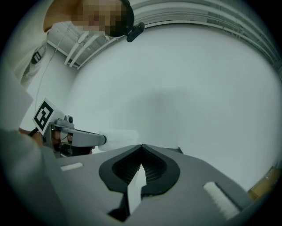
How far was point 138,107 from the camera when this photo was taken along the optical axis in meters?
0.344

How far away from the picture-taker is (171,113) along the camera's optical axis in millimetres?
281

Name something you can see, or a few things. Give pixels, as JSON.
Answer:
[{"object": "paper", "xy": [121, 136]}]

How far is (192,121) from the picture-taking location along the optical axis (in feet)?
0.789

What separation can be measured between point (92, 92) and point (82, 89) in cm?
34.7

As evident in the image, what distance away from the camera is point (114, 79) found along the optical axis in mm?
473

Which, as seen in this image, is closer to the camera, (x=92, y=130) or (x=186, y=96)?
(x=186, y=96)

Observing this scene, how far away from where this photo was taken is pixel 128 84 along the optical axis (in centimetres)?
40.7

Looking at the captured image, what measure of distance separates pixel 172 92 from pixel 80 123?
0.857 metres

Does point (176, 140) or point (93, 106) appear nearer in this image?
point (176, 140)

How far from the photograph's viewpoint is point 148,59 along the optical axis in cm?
40.3

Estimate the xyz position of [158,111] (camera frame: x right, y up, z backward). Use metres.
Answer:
(0.079, 0.000, -0.303)

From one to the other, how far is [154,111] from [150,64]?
12.66 inches

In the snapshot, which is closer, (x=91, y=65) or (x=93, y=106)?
(x=93, y=106)

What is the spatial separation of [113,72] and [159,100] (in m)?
0.486

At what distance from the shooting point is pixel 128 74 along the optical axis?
0.432 m

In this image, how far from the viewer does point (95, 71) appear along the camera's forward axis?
0.689m

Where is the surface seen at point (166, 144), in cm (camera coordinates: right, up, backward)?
(10.5, -14.2, -25.9)
